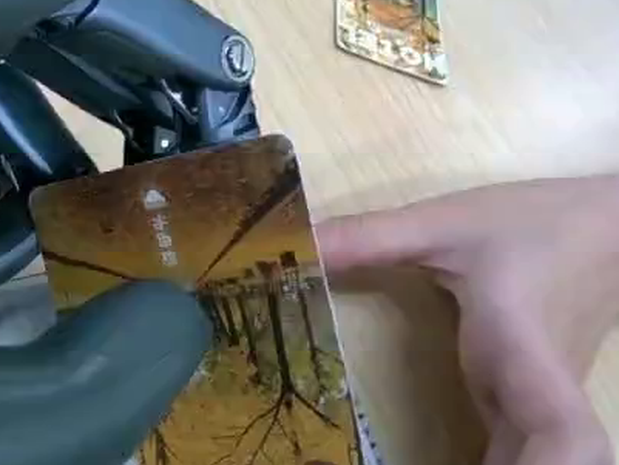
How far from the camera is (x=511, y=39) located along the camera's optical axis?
1.102 ft

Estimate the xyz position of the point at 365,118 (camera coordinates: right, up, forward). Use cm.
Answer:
(2.0, 4.4, 26.2)

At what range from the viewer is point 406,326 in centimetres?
22.3

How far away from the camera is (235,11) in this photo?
0.841ft

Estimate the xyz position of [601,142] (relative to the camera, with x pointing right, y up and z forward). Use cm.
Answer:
(13.1, 4.2, 32.7)

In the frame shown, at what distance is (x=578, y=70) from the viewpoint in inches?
13.78

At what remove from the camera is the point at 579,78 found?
34.7cm

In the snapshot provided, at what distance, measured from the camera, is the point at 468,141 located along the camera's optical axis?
0.932 feet

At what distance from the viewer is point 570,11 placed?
1.232ft

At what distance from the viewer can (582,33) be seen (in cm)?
37.0

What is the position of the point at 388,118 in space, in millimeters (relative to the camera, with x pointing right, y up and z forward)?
(30, 45, 268)

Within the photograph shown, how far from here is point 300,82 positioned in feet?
0.838
